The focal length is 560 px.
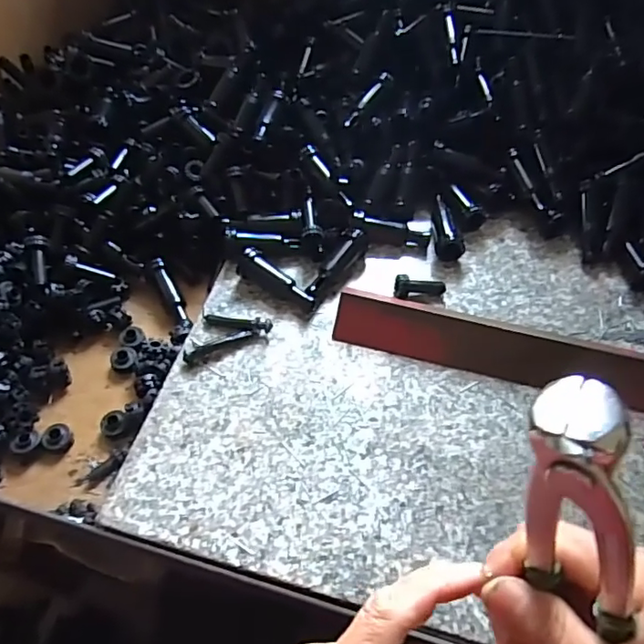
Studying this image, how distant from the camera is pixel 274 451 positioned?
36.0 cm

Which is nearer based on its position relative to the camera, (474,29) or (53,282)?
(53,282)

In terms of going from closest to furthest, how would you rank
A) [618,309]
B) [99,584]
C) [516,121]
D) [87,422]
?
[87,422] → [618,309] → [516,121] → [99,584]

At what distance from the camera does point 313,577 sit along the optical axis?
1.041 ft

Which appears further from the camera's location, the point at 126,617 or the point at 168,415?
the point at 126,617

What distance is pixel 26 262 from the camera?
418 millimetres

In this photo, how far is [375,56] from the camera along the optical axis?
509 mm

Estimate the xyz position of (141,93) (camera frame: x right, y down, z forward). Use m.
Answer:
(-0.164, -0.208, 0.507)

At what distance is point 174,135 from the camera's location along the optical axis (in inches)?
19.04

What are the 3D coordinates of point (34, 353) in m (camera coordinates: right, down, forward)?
(-0.213, 0.023, 0.411)

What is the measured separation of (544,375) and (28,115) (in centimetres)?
49.1

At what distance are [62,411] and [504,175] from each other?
1.335 ft

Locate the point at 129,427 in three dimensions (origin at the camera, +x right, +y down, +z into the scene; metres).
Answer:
(-0.131, 0.072, 0.378)

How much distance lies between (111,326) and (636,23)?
0.50 m

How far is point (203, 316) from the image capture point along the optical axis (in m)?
0.42

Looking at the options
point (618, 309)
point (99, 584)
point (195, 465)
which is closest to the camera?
point (195, 465)

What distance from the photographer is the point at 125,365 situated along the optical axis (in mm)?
410

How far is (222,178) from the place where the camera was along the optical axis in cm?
46.5

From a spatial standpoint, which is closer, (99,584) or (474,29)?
(474,29)

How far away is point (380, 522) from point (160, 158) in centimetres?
33.6

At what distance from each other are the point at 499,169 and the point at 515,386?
205 millimetres

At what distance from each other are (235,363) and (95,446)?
0.11 metres

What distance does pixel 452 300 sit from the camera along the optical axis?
438mm
